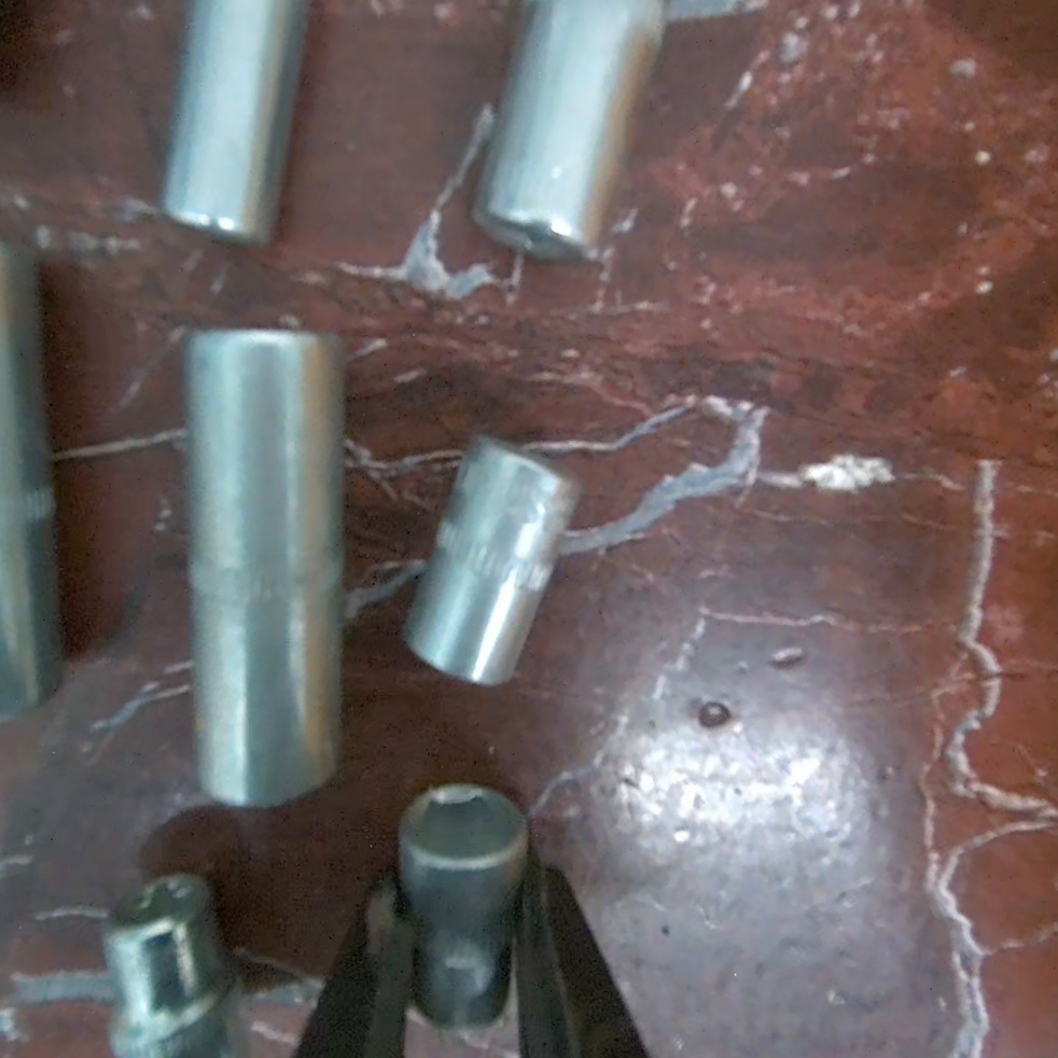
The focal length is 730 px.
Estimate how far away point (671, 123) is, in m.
0.085
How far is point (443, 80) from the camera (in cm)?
8.3
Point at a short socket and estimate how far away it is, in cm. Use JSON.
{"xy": [512, 496], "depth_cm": 7.8}
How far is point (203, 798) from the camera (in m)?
0.096
